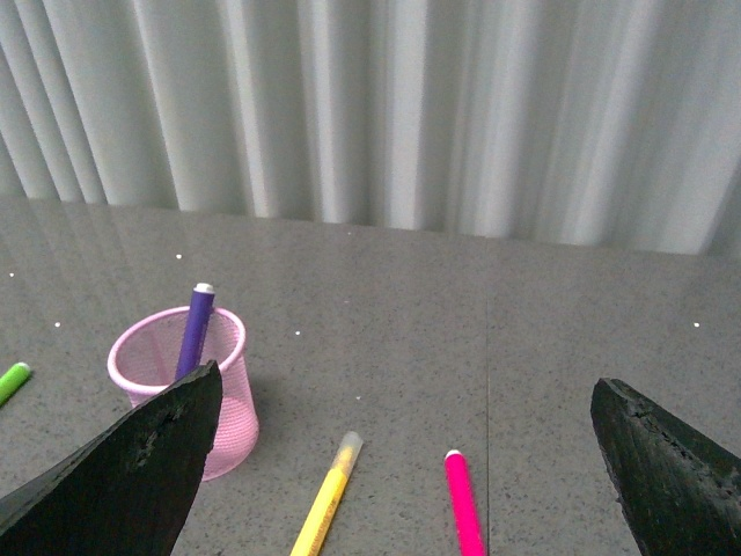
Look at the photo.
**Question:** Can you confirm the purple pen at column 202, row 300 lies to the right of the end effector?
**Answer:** No.

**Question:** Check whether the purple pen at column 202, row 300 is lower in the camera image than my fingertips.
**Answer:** No.

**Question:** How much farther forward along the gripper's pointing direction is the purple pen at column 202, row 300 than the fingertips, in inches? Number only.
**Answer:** 7.5

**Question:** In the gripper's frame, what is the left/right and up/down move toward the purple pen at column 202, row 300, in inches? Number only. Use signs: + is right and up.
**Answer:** [-4.9, -3.9]

